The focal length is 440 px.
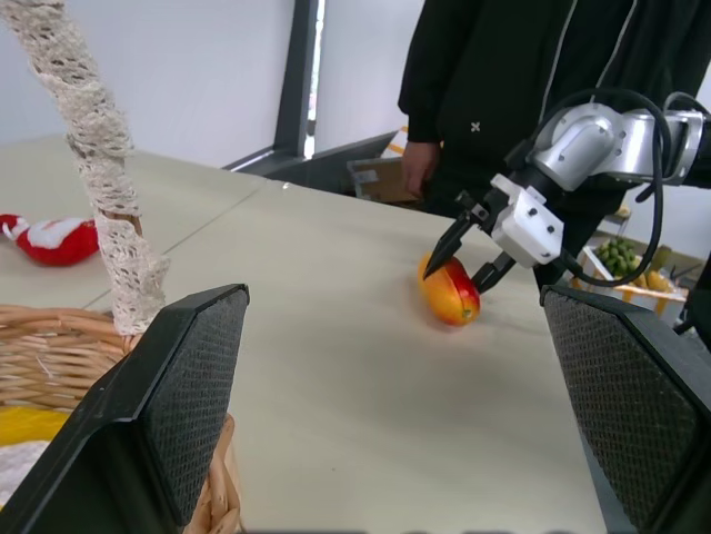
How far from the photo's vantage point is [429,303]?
401 mm

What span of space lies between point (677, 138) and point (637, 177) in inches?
1.55

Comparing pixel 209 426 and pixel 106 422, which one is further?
pixel 209 426

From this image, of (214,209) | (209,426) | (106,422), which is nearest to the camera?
(106,422)

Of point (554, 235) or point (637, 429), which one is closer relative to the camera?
point (637, 429)

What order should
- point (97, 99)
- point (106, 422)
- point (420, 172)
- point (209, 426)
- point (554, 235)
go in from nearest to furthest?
1. point (106, 422)
2. point (209, 426)
3. point (97, 99)
4. point (554, 235)
5. point (420, 172)

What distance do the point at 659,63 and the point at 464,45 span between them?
323 mm

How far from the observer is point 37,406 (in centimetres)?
20.2

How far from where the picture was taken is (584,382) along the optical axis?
0.084 meters

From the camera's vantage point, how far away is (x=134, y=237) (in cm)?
15.6

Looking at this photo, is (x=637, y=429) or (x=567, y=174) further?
(x=567, y=174)

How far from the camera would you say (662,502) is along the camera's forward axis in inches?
2.50

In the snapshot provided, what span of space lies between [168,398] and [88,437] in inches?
0.44

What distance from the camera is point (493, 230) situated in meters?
0.343

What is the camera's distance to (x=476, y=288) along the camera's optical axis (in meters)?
0.388

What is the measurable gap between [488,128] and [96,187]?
2.547 ft

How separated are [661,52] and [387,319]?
2.236 feet

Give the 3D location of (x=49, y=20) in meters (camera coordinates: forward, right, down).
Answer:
(0.111, -0.079, -0.064)

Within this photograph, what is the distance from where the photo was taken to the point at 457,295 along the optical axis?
37.9 cm

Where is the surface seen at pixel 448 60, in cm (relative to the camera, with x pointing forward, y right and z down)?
(82.0, 17.6, -39.6)

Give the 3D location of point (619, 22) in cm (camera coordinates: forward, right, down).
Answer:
(71.4, 43.8, -41.1)

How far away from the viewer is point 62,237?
37.6 cm

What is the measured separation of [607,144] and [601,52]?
519mm
